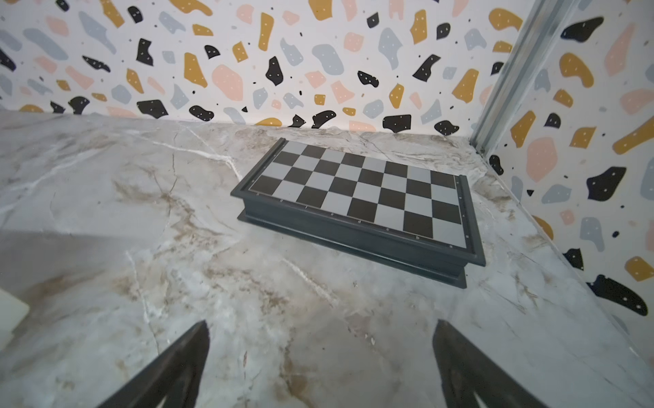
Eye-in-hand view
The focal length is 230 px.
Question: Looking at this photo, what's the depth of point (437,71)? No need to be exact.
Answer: It's 40 cm away.

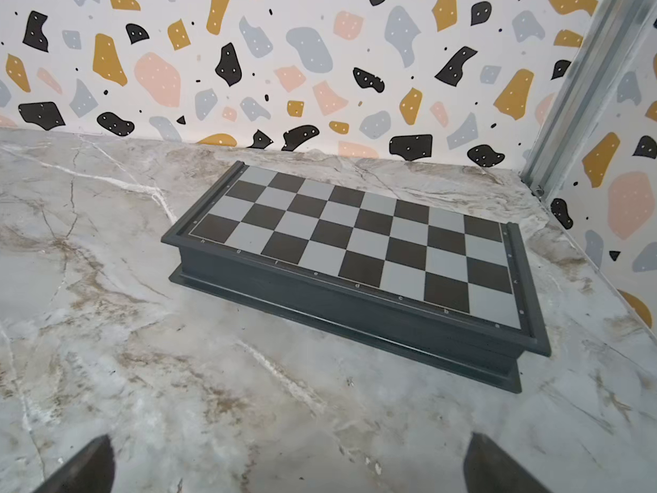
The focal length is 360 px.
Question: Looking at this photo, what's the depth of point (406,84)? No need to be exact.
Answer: It's 45 cm away.

